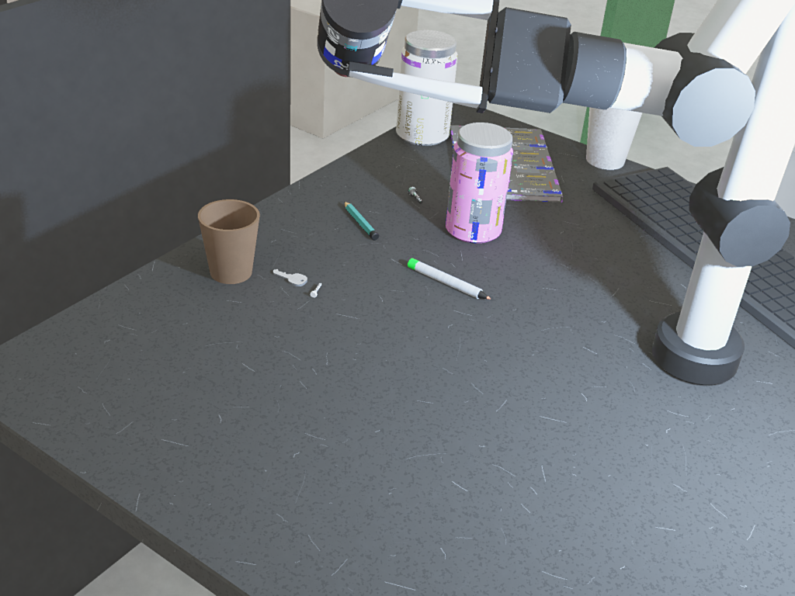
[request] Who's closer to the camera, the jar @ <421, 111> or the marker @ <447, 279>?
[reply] marker
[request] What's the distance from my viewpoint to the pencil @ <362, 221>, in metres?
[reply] 1.26
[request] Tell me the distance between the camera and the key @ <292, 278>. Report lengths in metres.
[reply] 1.16
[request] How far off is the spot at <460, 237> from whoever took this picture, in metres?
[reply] 1.25
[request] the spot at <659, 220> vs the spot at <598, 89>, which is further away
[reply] spot at <659, 220>
